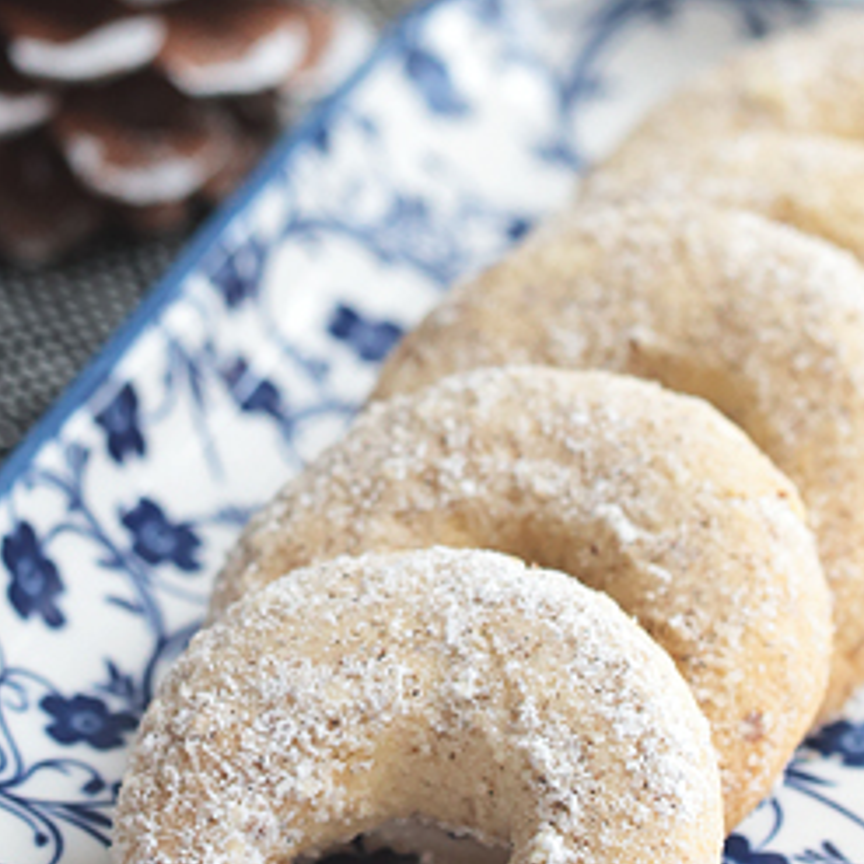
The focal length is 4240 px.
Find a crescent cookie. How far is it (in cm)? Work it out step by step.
Position in the image: (589, 522)
Endpoints: (344, 438), (827, 620)
Size in the image = √((827 - 344)² + (620 - 438)²) = 516 px
Actual size ≈ 4.1 cm
Distance from the camera = focal length × actual size / size in the image = 4240 × 4.1 / 516 = 33.7 cm
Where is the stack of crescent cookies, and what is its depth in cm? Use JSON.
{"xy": [683, 477], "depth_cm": 33.7}
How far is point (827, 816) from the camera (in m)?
0.344
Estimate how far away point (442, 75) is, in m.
0.427
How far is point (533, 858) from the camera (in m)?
0.317
